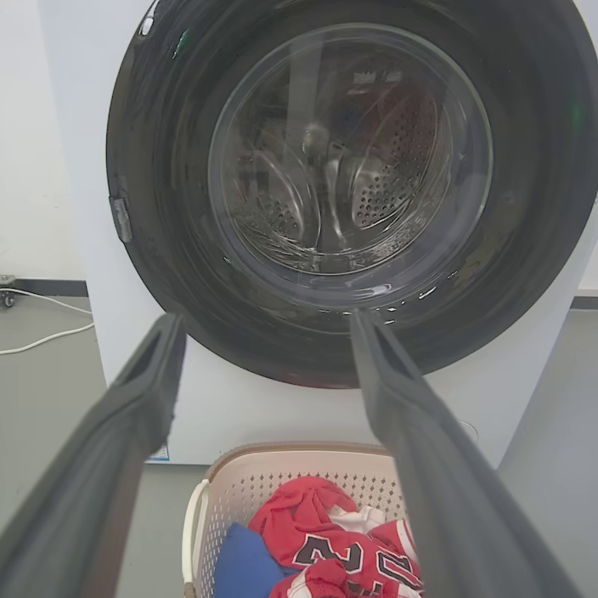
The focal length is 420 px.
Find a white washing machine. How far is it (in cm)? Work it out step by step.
Position in the image: (345, 160)
Endpoints: (79, 232), (596, 232)
Apparent span = 596 - 79 = 517 px
Actual span ≈ 59.6 cm
Depth = focal length · actual span / apparent span = 420 · 59.6 / 517 = 48.4 cm
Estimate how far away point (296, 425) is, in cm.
62.1
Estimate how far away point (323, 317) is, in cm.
51.6
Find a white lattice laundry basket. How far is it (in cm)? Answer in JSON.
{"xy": [254, 468], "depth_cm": 55.9}
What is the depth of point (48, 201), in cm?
106.3
